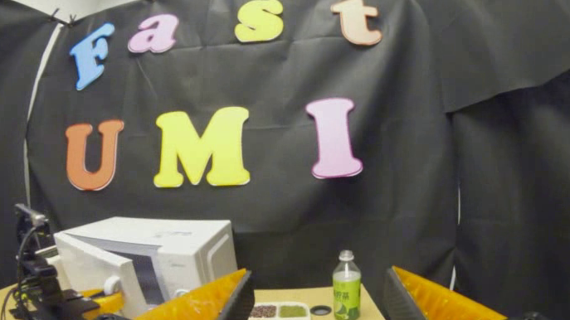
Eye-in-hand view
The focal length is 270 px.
Q1. camera to the spot at <219, 193> distance pls
I need it in millimeters. Answer in a sentence.
A1. In camera coordinates, the spot at <219, 193> has a depth of 870 mm.

Q2. Distance from the spot at <164, 104> to the spot at <172, 62> (millimeters)? Answer in a sentence.
A2. The distance from the spot at <172, 62> to the spot at <164, 104> is 194 mm.

Q3. How far does the spot at <289, 26> lie from the point of view of this shot (millimeters)? Answer in a sentence.
A3. The camera is separated from the spot at <289, 26> by 940 mm.

Q4. Of the two, the spot at <475, 104> and the spot at <164, 104>, which one is farther back? Answer in a sentence.
A4. Ranking the spot at <475, 104> and the spot at <164, 104> by depth, the farther comes out as the spot at <164, 104>.

Q5. distance camera the spot at <399, 232>
I need it in millimeters. Answer in a sentence.
A5. In camera coordinates, the spot at <399, 232> has a depth of 816 mm.

Q6. Compute the depth of the spot at <402, 171> in camera coordinates. I need it in millimeters. Tell me briefly.
A6. The spot at <402, 171> is at a depth of 838 mm.

Q7. Give me the depth of the spot at <172, 62>. I need it in millimeters. Answer in a sentence.
A7. The spot at <172, 62> lies at roughly 918 mm from the camera.

